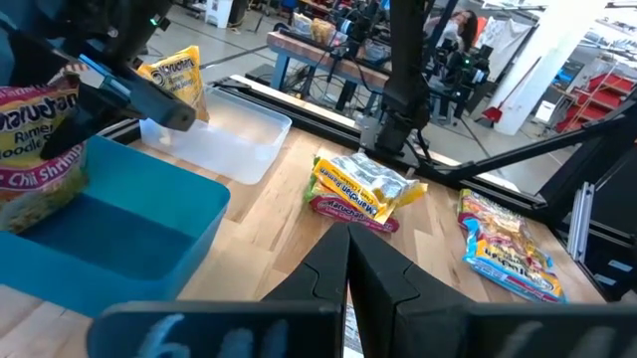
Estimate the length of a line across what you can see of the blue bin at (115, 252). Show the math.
True size ≈ 13.6 cm
Edges: (77, 311), (140, 152)
Size in pixels = √((140 − 77)² + (311 − 152)²) = 171 px
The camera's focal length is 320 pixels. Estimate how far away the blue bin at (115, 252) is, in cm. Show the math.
Distance from the camera = focal length × true size / size in pixels = 320 × 13.6 / 171 = 25.5 cm
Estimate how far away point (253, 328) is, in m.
0.035
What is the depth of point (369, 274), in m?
0.075
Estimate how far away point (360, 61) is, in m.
1.704
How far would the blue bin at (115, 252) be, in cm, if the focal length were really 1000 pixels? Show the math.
Distance from the camera = focal length × true size / size in pixels = 1000 × 13.6 / 171 = 79.5 cm
